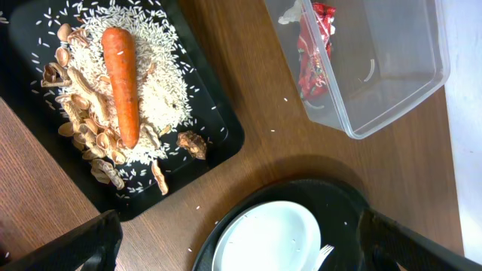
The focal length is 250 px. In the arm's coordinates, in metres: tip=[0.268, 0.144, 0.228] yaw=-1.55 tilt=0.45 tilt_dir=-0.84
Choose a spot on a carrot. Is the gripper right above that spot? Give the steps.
Carrot: pixel (117, 40)
Spot straight below the gripper: (177, 133)
Gap right in the image ≈ -0.060 m
Gap up in the image ≈ 0.103 m
Image right, in the arm's axes = (cos(yaw), sin(yaw)) = (cos(-1.55), sin(-1.55)) = (0.021, -1.000)
Image up, in the arm's axes = (-sin(yaw), cos(yaw)) = (1.000, 0.021)
Move = gap right × image right + gap up × image up = -0.060 × (0.021, -1.000) + 0.103 × (1.000, 0.021) = (0.102, 0.062) m
New position = tip + move = (0.268, 0.144) + (0.102, 0.062) = (0.370, 0.206) m
Length of the move = √(0.102² + 0.062²) = 0.119 m
Lined up (within 0.02 m)? 0.119 ≥ 0.02, so no
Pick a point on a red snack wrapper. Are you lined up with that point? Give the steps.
Red snack wrapper: pixel (312, 82)
Spot straight below the gripper: (177, 133)
Gap right in the image ≈ 0.165 m
Gap up in the image ≈ 0.066 m
Image right, in the arm's axes = (cos(yaw), sin(yaw)) = (cos(-1.55), sin(-1.55)) = (0.021, -1.000)
Image up, in the arm's axes = (-sin(yaw), cos(yaw)) = (1.000, 0.021)
Move = gap right × image right + gap up × image up = 0.165 × (0.021, -1.000) + 0.066 × (1.000, 0.021) = (0.069, -0.164) m
New position = tip + move = (0.268, 0.144) + (0.069, -0.164) = (0.337, -0.020) m
Length of the move = √(0.069² + (-0.164)²) = 0.178 m
Lined up (within 0.02 m)? 0.178 ≥ 0.02, so no
